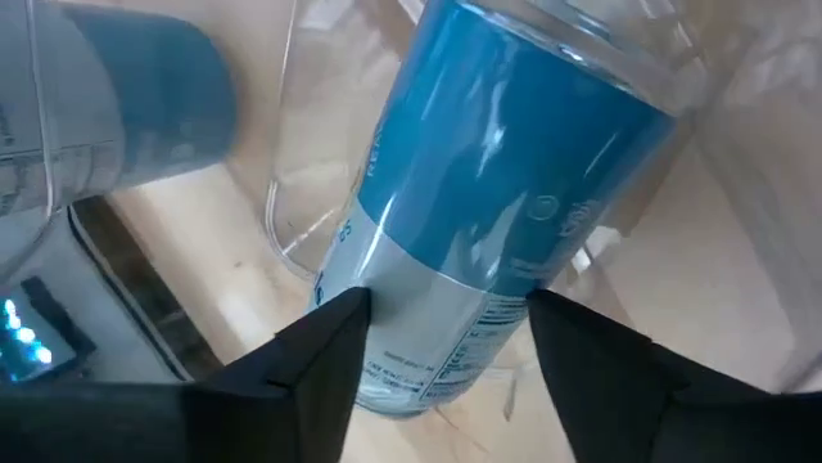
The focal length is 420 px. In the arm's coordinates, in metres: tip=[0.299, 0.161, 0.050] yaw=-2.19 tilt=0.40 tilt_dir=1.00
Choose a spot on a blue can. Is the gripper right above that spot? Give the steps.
Blue can: pixel (495, 220)
Where the gripper would land: (453, 308)
Error right in the picture ≈ 0.012 m
Error up in the picture ≈ 0.030 m
Picture right, in the arm's axes = (cos(yaw), sin(yaw)) = (cos(-2.19), sin(-2.19)) = (-0.580, -0.814)
Picture up, in the arm's axes = (-sin(yaw), cos(yaw)) = (0.814, -0.580)
Move = error right · picture right + error up · picture up = 0.012 · (-0.580, -0.814) + 0.030 · (0.814, -0.580) = (0.017, -0.027) m
Goal = tip + move = (0.299, 0.161) + (0.017, -0.027) = (0.316, 0.134) m
Length of the move = √(0.017² + (-0.027)²) = 0.032 m
Lined up (within 0.02 m)? 0.032 ≥ 0.02, so no
